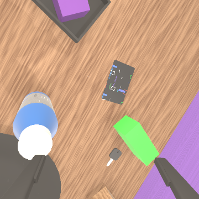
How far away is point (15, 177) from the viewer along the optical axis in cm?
27.8

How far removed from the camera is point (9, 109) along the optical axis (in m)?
0.253

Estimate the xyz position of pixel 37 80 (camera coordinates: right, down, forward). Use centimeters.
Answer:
(-11.2, -3.5, 26.1)

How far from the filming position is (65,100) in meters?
0.288

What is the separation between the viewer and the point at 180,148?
550 mm

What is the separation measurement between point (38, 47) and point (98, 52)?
11.1 centimetres

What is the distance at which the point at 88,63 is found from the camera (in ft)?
0.953

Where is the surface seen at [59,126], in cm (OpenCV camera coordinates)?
(-8.0, 5.5, 29.5)

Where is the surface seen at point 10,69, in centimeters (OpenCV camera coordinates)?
(-15.1, -5.0, 24.1)

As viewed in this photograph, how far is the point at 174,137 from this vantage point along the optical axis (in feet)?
1.931

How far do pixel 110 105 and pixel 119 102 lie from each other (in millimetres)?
20

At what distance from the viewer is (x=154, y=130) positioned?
394mm

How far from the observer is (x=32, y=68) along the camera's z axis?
9.98 inches

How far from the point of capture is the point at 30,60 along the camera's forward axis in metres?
0.250

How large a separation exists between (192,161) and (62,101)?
472 mm
